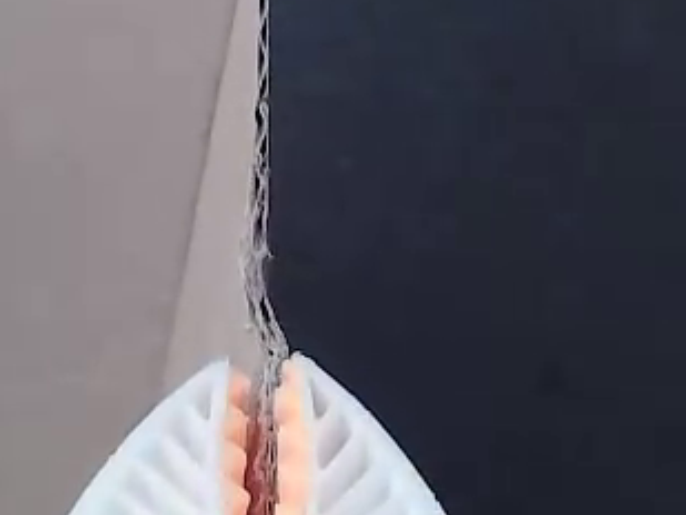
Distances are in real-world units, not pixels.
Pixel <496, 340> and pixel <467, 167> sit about 4.9 cm from each other.
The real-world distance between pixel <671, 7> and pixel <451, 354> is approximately 12.6 cm.
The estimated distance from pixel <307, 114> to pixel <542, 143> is 6.5 cm.
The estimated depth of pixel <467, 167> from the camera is 32.7 cm.
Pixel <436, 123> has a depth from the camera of 33.2 cm.
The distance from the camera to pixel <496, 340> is 31.0 cm.
